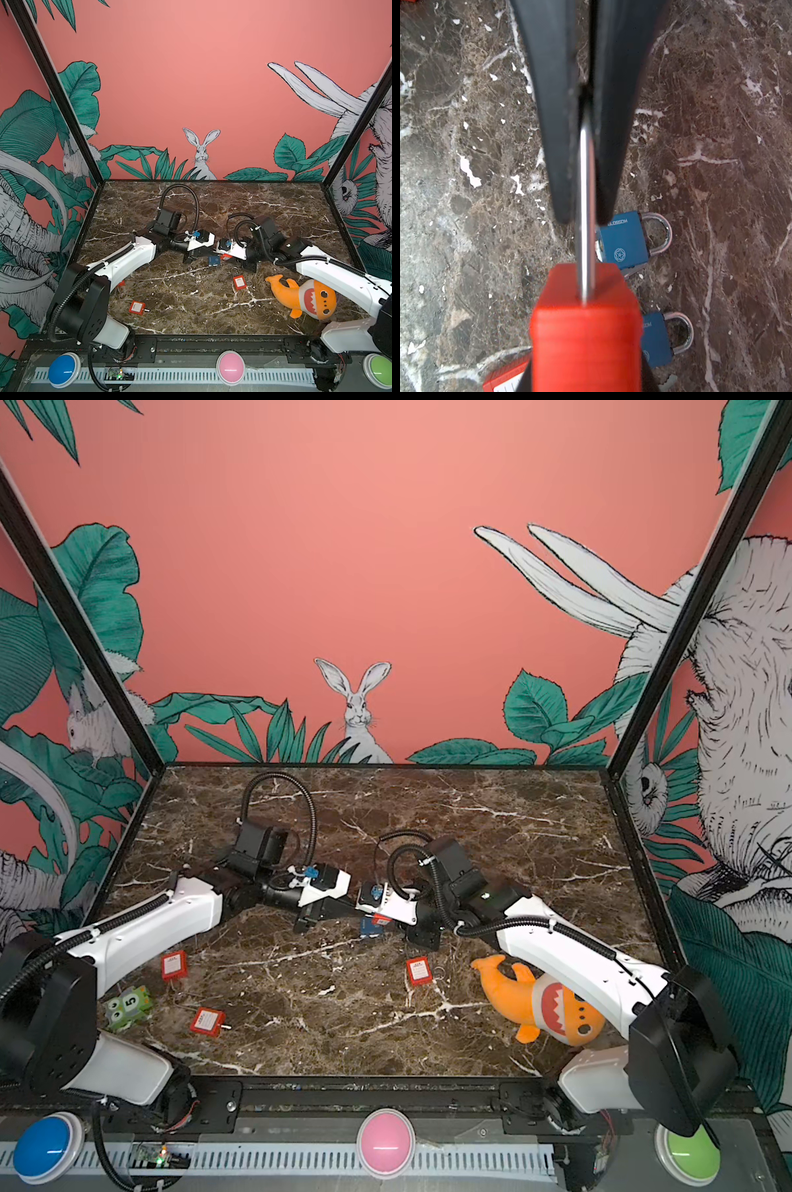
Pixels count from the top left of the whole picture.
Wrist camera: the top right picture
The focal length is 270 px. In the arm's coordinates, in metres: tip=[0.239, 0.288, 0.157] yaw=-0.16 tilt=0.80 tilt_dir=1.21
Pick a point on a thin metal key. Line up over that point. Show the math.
Thin metal key: at (584, 200)
Where the gripper would land: (581, 345)
Offset right in the image: about -0.009 m
Offset up in the image: about 0.034 m
Image right, in the arm's axes = (cos(yaw), sin(yaw)) = (cos(-0.16), sin(-0.16)) = (0.987, -0.159)
Image up, in the arm's axes = (-sin(yaw), cos(yaw)) = (0.159, 0.987)
Move = offset right * image right + offset up * image up = -0.009 * (0.987, -0.159) + 0.034 * (0.159, 0.987) = (-0.003, 0.035) m
Target = tip + move = (0.239, 0.288) + (-0.003, 0.035) = (0.236, 0.323) m
Length of the move = sqrt((-0.003)^2 + 0.035^2) = 0.035 m
Lined up already (within 0.02 m)? 0.035 >= 0.02, so no
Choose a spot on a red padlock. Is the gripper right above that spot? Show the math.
Red padlock: at (587, 342)
Where the gripper would land: (581, 345)
Offset right in the image: about -0.009 m, after correcting for the viewing angle (in raw pixels, the point is right of the landing spot)
Offset up in the image: about 0.010 m
Image right, in the arm's axes = (cos(yaw), sin(yaw)) = (cos(-0.16), sin(-0.16)) = (0.987, -0.159)
Image up, in the arm's axes = (-sin(yaw), cos(yaw)) = (0.159, 0.987)
Move = offset right * image right + offset up * image up = -0.009 * (0.987, -0.159) + 0.010 * (0.159, 0.987) = (-0.007, 0.011) m
Target = tip + move = (0.239, 0.288) + (-0.007, 0.011) = (0.232, 0.299) m
Length of the move = sqrt((-0.007)^2 + 0.011^2) = 0.013 m
Lined up (within 0.02 m)? 0.013 < 0.02, so yes
